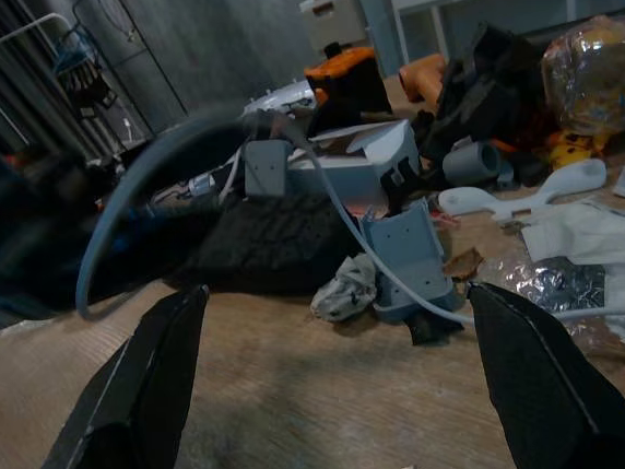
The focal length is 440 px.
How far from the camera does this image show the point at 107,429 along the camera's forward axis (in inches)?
2.52

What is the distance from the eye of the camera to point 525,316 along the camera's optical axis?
8.4 cm

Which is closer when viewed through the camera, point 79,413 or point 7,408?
point 79,413

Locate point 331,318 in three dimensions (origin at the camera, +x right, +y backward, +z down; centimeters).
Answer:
(1.2, -28.8, 5.5)

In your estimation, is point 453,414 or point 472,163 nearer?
point 453,414

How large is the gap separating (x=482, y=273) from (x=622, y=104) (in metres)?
0.147

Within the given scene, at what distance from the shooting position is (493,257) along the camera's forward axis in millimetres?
289

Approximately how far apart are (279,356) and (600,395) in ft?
0.814

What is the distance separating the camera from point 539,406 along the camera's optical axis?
7.6cm

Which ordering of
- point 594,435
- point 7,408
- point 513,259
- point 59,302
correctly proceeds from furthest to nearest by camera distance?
point 7,408 > point 513,259 > point 59,302 > point 594,435

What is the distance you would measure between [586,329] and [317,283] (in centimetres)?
17.0

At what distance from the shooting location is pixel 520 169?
34.0 centimetres

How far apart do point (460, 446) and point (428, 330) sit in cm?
7.2

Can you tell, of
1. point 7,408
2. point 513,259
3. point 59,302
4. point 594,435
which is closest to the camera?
point 594,435

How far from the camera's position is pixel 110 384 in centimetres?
7.0

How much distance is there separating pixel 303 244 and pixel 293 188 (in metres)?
0.105

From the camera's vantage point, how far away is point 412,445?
0.207 m

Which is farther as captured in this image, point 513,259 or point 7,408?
point 7,408

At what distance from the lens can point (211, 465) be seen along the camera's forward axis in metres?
0.244

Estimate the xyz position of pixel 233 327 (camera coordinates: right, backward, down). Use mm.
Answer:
(-62, -346, 73)

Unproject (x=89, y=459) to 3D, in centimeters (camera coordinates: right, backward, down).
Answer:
(-3.1, -6.1, 3.1)

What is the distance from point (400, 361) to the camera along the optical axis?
254 mm

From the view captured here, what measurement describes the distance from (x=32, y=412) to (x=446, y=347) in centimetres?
33.5
